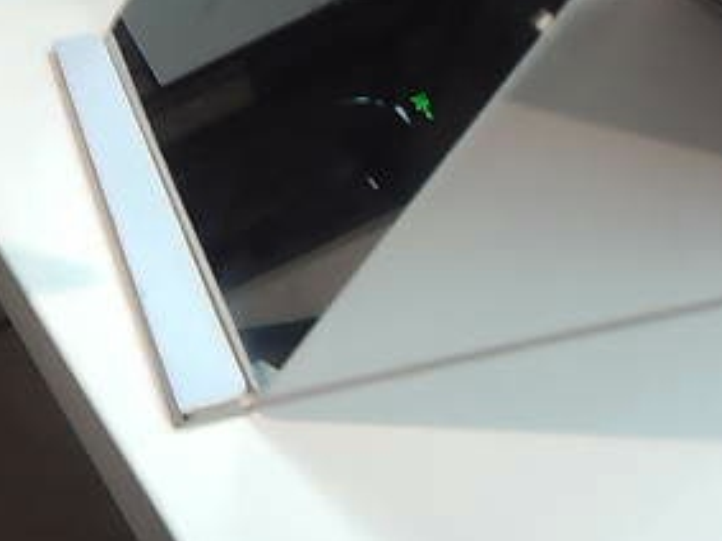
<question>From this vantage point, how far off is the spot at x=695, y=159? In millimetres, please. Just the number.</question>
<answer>411</answer>
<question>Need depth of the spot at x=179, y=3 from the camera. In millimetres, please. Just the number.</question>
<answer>411</answer>
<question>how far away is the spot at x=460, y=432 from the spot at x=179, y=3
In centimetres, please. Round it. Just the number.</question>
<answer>19</answer>
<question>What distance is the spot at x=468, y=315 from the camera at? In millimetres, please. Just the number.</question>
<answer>351</answer>
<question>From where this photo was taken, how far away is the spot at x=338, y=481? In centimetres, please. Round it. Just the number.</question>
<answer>30</answer>
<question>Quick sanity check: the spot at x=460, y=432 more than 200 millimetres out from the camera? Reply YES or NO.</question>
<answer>YES</answer>
